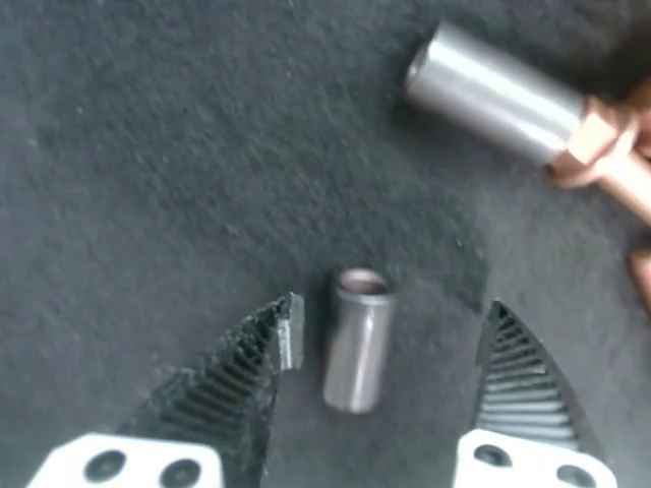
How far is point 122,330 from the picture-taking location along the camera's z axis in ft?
0.44

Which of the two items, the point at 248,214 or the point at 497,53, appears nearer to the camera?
the point at 497,53

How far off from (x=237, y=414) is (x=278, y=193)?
5.4 centimetres

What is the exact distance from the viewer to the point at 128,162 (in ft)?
0.38

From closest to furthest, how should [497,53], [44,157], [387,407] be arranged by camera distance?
1. [497,53]
2. [44,157]
3. [387,407]

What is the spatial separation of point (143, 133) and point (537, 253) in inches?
4.09

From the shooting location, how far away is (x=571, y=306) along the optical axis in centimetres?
12.6

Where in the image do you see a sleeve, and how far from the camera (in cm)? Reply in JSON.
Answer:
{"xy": [358, 338], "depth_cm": 12.1}

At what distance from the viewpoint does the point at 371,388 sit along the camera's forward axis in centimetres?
12.7

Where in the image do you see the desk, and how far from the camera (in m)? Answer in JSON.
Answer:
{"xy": [154, 153], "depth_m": 0.114}

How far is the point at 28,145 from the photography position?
11.3 centimetres

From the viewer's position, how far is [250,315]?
0.428 ft

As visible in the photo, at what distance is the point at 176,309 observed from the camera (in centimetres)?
13.1

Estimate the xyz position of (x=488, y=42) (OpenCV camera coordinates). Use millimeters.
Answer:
(33, -44, 101)

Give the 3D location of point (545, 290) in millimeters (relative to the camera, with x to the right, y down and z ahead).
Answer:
(57, 12, 124)

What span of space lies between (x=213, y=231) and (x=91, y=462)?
6.2 cm

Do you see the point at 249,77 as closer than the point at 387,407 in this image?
Yes

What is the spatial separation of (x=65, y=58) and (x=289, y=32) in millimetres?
52

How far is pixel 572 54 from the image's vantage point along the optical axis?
4.00 inches
